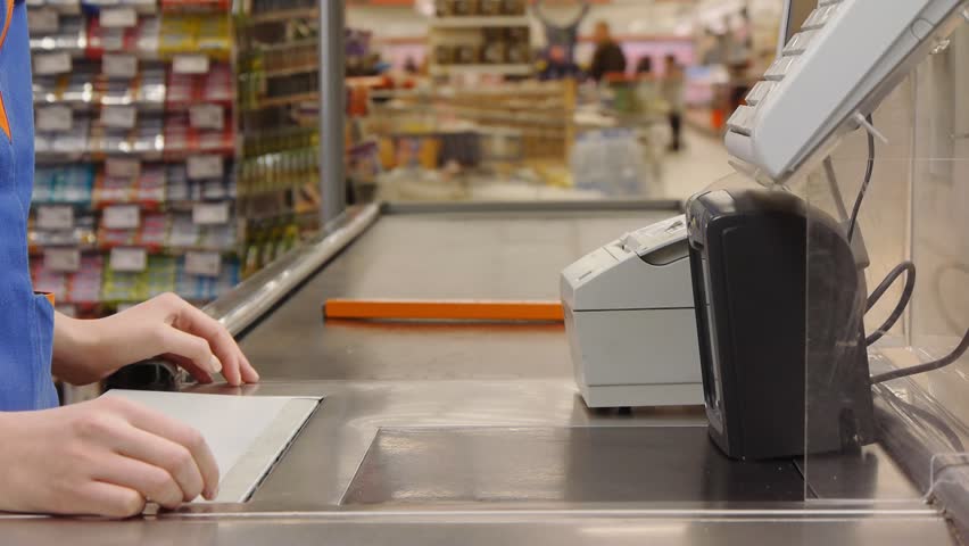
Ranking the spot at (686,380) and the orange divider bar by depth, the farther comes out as the orange divider bar.
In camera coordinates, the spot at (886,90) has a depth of 1.19 m.
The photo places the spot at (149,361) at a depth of 1.59 m.
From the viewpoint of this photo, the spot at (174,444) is 1.19 m away.
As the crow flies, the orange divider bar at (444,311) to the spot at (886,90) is 0.93 m.
